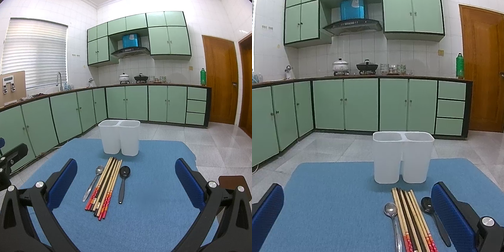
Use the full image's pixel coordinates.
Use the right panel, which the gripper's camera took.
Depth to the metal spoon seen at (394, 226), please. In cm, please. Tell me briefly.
The metal spoon seen at (394, 226) sits about 31 centimetres away.

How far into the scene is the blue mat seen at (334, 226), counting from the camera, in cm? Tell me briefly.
I'd say 30 centimetres.

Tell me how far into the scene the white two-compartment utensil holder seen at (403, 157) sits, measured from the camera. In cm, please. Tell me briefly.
That's 44 centimetres.

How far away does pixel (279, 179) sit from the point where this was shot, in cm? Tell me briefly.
Maybe 126 centimetres.

